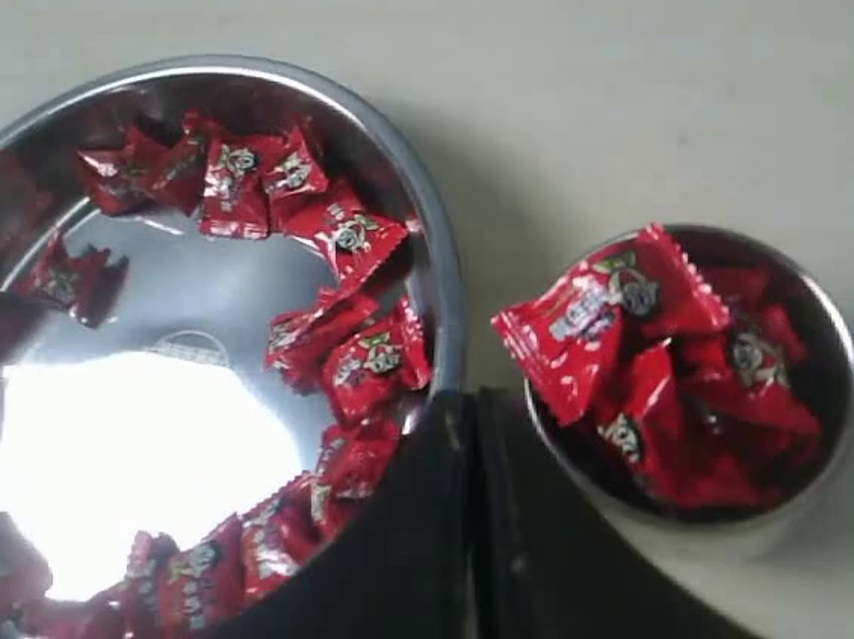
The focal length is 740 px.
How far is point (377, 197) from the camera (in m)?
0.269
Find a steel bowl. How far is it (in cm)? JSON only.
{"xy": [148, 420], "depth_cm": 26.4}
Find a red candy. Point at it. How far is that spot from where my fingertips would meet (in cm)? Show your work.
Where the fingertips would meet: at (478, 442), depth: about 12.0 cm
Red candy: at (381, 363), depth: about 23.3 cm
Forward = object depth - fingertip depth = 23.3 - 12.0 = 11.3 cm
Right of the fingertips: about -3.1 cm
Down from the fingertips: about 0.5 cm
Straight-line distance = sqrt(forward^2 + right^2 + down^2) = sqrt(11.3^2 + (-3.1)^2 + 0.5^2) = 11.7 cm
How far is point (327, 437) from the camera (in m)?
0.235
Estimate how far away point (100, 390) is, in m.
0.274
